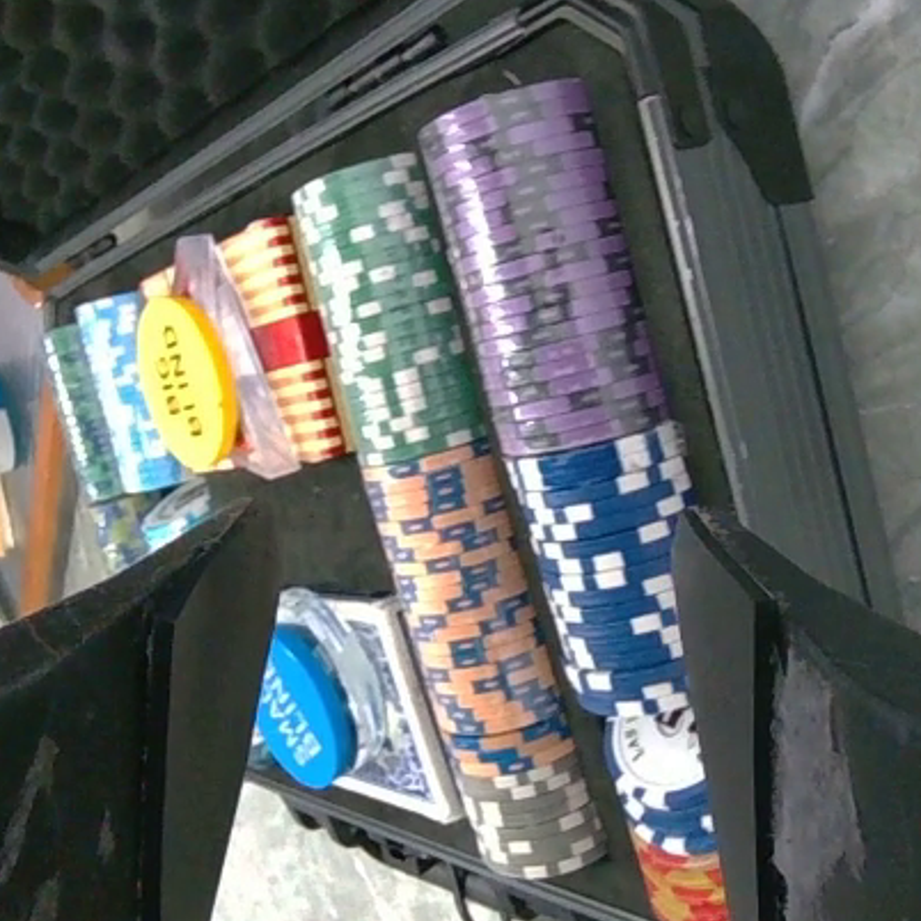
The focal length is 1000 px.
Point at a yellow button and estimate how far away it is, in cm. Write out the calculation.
Location: (184, 356)
Edges: (157, 298), (217, 464)
Size in pixels = √((217 - 157)² + (464 - 298)²) = 177 px
Actual size ≈ 5.0 cm
Depth = focal length · actual size / size in pixels = 1000 · 5.0 / 177 = 28.2 cm
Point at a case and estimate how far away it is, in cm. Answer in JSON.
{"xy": [108, 35], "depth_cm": 28.4}
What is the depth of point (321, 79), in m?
0.228
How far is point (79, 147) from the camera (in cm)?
33.8
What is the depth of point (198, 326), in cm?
26.8
